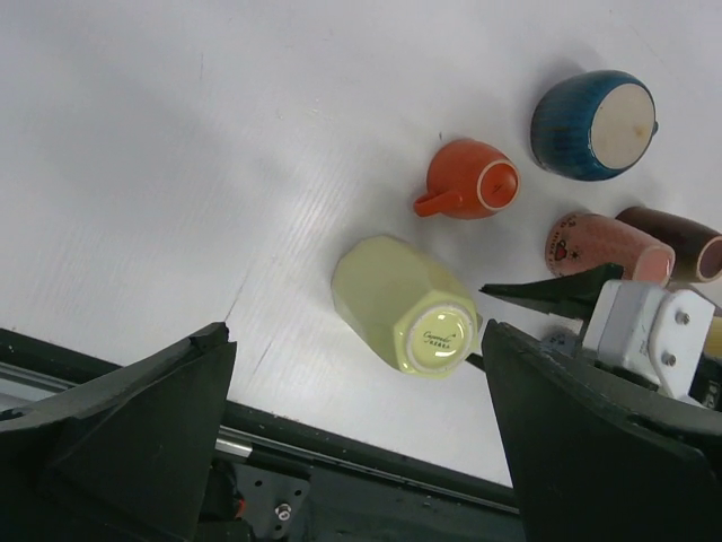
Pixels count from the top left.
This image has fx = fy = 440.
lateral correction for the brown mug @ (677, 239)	right
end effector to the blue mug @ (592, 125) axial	21.1 cm
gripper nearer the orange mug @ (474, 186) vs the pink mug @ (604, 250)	the orange mug
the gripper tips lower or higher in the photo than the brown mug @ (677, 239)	lower
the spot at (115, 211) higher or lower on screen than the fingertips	higher
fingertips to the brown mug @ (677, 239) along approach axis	18.8 cm
